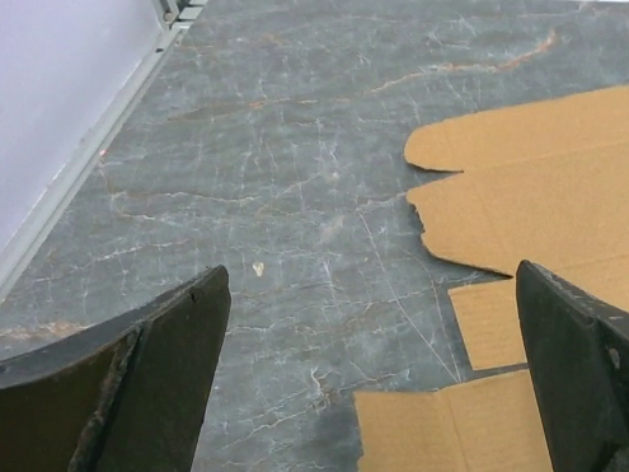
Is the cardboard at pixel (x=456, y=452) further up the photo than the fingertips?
no

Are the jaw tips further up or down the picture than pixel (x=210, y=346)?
up

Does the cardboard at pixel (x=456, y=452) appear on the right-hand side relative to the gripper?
yes

